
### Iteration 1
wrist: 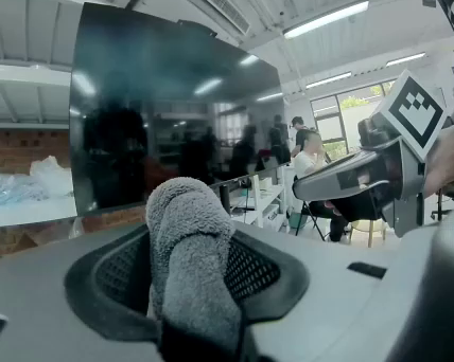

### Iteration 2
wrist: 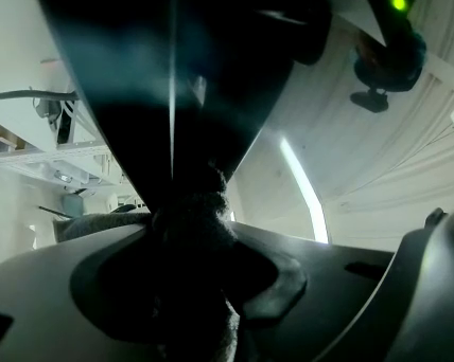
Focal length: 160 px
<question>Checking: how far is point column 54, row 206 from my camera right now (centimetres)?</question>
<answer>The depth is 93.9 centimetres.</answer>
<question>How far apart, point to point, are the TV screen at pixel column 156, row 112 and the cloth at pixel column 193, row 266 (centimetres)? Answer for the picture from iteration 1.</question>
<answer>roughly 47.9 centimetres</answer>
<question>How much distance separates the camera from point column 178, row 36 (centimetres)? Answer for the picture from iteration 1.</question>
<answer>I'd estimate 43.5 centimetres.</answer>
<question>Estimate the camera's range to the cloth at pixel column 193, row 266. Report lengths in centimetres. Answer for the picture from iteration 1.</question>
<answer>It's about 6.5 centimetres away.</answer>
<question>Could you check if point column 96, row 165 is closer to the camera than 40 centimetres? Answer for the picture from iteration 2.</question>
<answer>no</answer>
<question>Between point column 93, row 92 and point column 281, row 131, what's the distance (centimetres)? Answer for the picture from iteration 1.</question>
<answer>My estimate is 105.9 centimetres.</answer>
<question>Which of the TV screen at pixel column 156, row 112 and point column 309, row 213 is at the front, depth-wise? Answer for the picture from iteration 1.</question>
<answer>I'd say the TV screen at pixel column 156, row 112.</answer>
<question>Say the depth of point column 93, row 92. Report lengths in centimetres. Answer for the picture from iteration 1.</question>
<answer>It's about 27.9 centimetres away.</answer>
